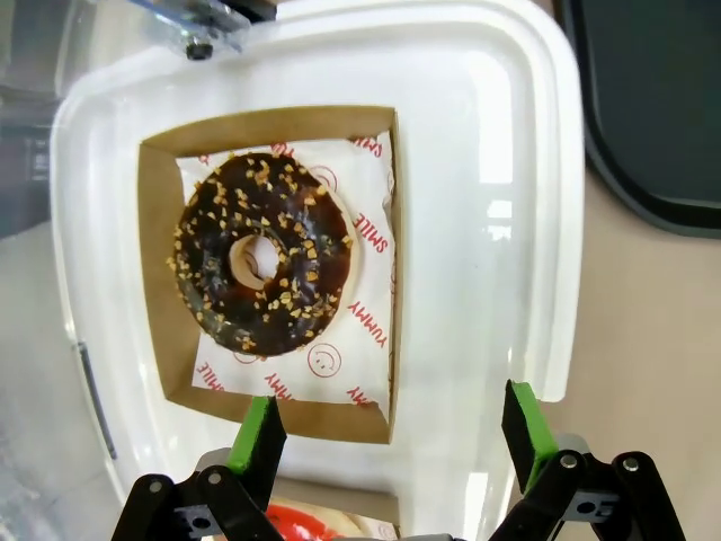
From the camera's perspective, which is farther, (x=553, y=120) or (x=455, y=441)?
(x=455, y=441)

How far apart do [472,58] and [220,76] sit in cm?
13.1

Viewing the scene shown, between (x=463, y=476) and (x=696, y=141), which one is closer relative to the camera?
(x=696, y=141)

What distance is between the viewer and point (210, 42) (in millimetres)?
146

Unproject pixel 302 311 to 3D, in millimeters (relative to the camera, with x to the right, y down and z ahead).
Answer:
(-24, 14, 166)

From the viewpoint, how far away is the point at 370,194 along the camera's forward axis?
18.5 cm

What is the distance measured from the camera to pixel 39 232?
211 mm

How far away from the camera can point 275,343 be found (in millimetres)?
173

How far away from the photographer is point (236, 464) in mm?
98

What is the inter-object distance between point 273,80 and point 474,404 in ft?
0.641

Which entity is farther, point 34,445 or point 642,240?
point 34,445

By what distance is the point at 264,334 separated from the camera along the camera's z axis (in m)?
0.172

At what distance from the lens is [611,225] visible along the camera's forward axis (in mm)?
168

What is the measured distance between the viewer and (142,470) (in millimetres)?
270

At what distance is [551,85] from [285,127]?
118 mm

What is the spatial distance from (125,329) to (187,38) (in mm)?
191

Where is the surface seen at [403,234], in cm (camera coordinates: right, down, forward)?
(2.0, -2.0, 19.0)
